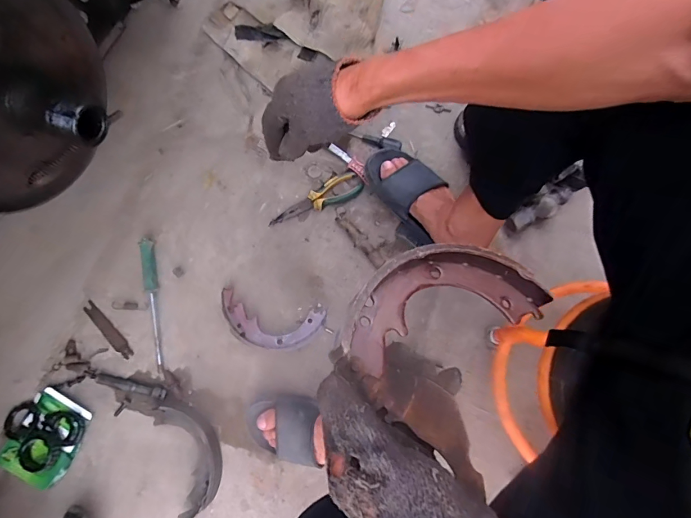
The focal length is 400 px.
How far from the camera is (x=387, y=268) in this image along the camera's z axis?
31.7 cm

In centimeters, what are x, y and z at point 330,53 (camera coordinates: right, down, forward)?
(-3.3, -40.9, 78.9)

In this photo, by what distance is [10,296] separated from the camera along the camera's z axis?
2.261 feet

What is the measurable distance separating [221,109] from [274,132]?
0.416 metres

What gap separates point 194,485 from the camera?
681mm

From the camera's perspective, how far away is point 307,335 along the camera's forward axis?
718 millimetres

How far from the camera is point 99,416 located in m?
0.698

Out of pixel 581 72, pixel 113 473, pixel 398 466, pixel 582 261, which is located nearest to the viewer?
pixel 398 466

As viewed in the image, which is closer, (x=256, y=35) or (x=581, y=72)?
(x=581, y=72)

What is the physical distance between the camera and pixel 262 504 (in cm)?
69.8

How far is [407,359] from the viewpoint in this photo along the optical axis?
1.035ft

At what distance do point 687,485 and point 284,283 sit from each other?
0.596 metres

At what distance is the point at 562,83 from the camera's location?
32.5 cm

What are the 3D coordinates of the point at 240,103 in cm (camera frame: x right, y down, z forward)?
(-22.0, -32.6, 81.2)

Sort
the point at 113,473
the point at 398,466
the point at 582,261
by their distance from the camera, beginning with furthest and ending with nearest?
1. the point at 582,261
2. the point at 113,473
3. the point at 398,466

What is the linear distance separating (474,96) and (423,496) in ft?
1.051

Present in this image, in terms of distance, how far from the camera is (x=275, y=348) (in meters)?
0.714

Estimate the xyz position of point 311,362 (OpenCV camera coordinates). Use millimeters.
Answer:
(-67, 194, 741)

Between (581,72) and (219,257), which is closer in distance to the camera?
(581,72)

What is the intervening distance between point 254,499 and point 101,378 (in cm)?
36.0

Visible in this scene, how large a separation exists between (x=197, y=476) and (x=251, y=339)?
255mm

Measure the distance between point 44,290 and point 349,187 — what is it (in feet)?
2.025

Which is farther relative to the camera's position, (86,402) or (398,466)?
(86,402)
